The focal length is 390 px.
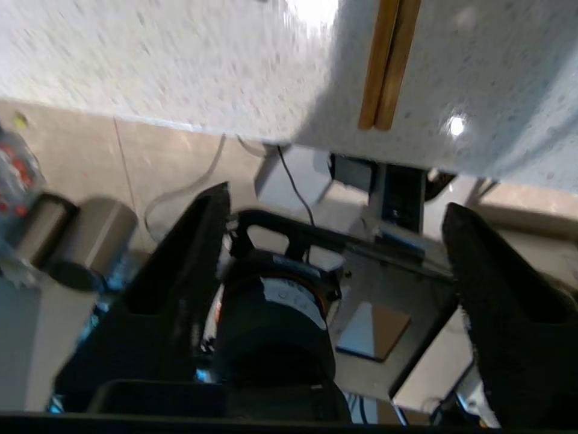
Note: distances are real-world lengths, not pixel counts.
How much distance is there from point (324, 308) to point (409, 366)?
0.427 ft

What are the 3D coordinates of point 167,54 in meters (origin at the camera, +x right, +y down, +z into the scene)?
(-0.062, -0.083, 0.201)

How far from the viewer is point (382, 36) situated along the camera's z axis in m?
0.150

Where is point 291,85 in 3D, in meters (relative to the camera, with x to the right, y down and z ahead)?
(0.002, -0.071, 0.210)

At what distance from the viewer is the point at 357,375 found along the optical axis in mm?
393

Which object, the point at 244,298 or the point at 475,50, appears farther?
the point at 244,298

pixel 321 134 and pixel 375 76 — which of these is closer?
pixel 375 76

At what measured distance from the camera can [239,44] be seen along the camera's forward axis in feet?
0.642

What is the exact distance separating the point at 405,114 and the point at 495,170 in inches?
2.91

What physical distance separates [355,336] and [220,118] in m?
0.244

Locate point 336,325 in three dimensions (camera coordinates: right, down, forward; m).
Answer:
(0.045, 0.101, 0.363)

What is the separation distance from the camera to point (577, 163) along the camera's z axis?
0.231 meters

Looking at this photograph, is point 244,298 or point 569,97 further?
point 244,298

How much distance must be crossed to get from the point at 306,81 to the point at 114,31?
0.098m

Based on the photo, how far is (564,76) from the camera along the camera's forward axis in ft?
0.635

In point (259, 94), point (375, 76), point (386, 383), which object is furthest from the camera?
point (386, 383)

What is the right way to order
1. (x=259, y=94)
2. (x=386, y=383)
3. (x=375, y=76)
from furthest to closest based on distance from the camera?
(x=386, y=383) > (x=259, y=94) > (x=375, y=76)

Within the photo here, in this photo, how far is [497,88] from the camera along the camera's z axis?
0.658 ft

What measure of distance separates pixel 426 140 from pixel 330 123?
0.188ft

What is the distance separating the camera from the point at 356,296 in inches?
13.62

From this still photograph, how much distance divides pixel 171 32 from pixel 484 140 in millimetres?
180

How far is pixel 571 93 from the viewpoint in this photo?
0.200m

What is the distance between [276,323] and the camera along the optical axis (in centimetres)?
25.5
